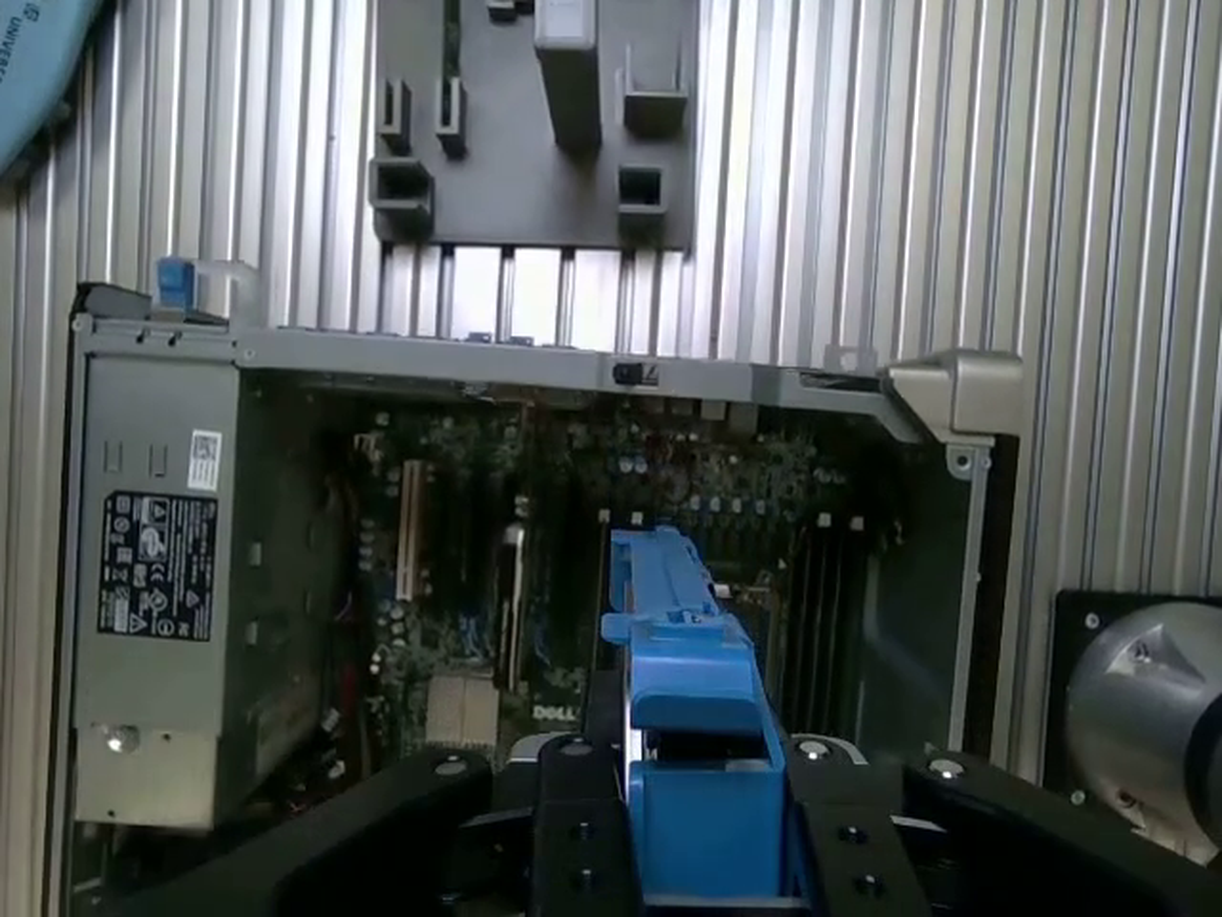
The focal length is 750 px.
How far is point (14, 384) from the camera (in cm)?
48.9
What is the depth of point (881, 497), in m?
0.455
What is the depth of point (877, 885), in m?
0.077
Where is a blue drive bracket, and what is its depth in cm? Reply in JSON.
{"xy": [707, 816], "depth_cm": 9.8}
